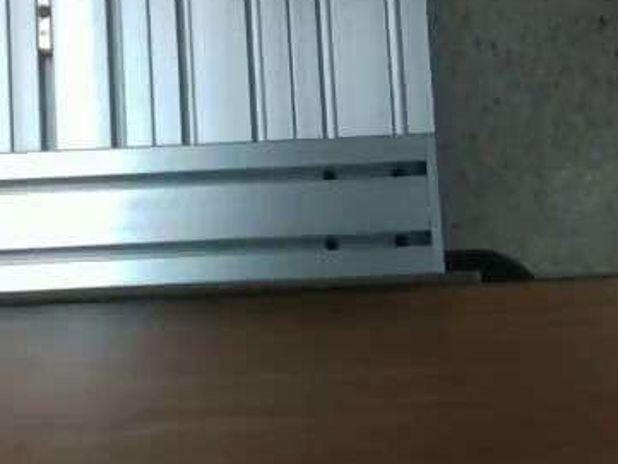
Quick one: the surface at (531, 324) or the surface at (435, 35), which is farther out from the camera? surface at (435, 35)
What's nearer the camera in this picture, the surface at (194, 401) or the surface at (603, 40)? surface at (194, 401)
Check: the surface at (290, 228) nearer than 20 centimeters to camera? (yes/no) no
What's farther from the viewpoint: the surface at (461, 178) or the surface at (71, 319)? surface at (461, 178)
